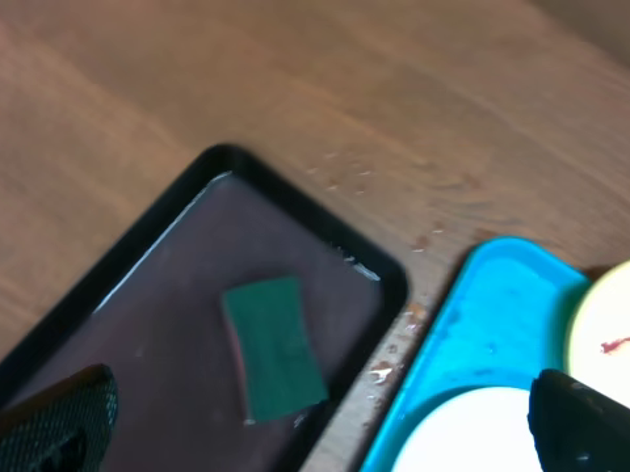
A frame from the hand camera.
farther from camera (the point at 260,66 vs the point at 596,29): the point at 596,29
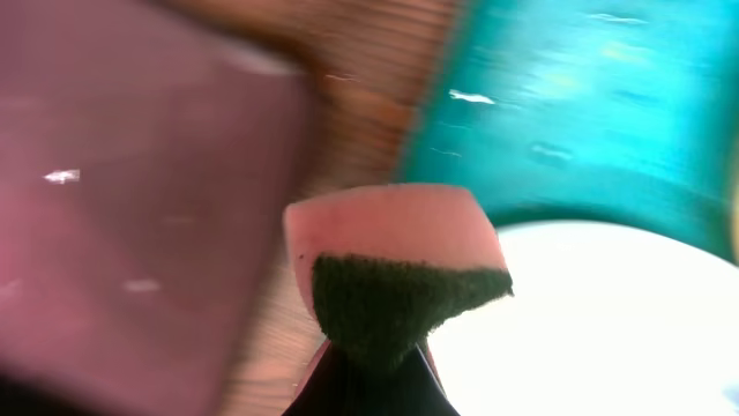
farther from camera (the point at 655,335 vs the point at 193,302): the point at 193,302
